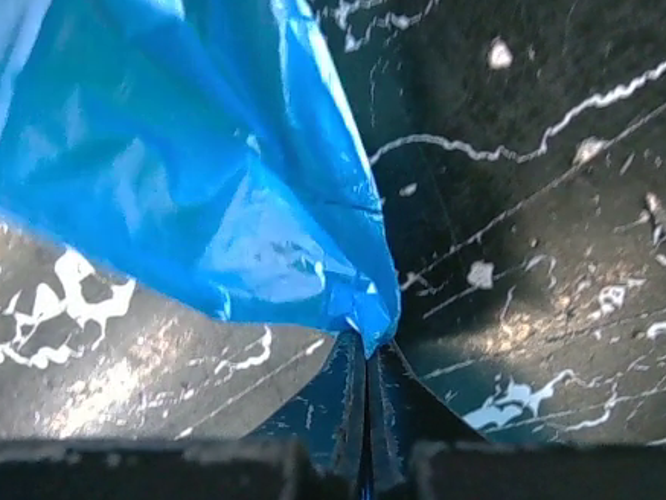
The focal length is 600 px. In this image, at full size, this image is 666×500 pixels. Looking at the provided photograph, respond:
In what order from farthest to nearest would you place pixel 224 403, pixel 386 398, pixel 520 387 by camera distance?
pixel 224 403 → pixel 520 387 → pixel 386 398

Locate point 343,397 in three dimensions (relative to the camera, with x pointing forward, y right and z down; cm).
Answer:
(9.8, 0.2, 2.4)

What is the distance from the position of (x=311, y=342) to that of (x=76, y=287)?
0.07 meters

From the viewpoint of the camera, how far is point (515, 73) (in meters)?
0.12

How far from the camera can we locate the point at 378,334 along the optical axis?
137mm

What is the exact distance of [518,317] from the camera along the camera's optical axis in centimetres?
14.0

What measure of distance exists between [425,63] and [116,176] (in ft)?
0.24

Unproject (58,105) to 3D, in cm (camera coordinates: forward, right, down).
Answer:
(13.9, -6.1, -3.2)

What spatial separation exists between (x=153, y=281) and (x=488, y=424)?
0.306 ft

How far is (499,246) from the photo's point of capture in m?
0.13

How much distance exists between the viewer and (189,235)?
14.1cm

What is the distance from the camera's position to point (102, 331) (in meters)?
0.17

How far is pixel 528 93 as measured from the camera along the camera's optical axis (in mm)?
119

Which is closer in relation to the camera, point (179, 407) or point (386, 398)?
point (386, 398)

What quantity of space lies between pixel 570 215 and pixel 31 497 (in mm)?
118

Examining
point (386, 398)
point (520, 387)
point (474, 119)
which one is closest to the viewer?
point (386, 398)

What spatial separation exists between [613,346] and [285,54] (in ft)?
0.33

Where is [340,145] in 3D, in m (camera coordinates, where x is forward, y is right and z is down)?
(0.127, 0.002, -0.022)

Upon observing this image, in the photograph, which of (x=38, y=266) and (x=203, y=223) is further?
(x=38, y=266)

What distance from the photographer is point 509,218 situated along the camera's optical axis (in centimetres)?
13.1

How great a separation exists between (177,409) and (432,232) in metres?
0.09

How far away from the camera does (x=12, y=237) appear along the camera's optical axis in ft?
0.54

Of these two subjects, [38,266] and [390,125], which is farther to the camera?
[38,266]
